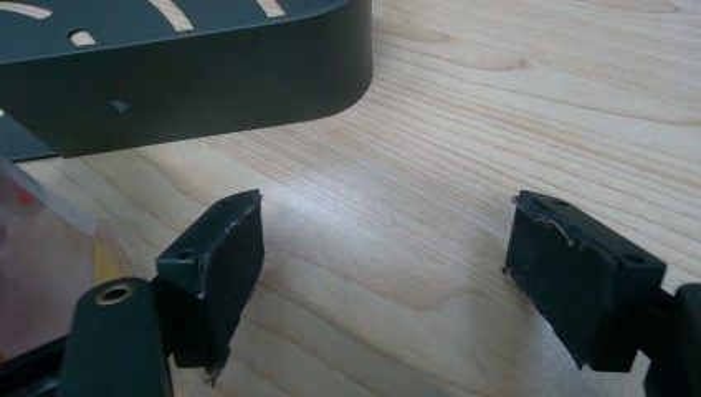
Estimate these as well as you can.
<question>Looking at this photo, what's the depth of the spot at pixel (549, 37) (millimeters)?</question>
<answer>Its depth is about 149 millimeters.</answer>
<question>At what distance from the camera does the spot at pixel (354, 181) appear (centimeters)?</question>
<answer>Approximately 12.0 centimeters.</answer>
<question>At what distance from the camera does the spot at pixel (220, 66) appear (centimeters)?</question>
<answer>Close to 10.5 centimeters.</answer>
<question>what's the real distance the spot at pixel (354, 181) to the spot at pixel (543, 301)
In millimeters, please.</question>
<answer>About 65 millimeters.</answer>
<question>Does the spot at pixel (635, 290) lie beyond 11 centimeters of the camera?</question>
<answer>No.</answer>
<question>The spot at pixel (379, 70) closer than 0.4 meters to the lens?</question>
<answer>Yes.</answer>
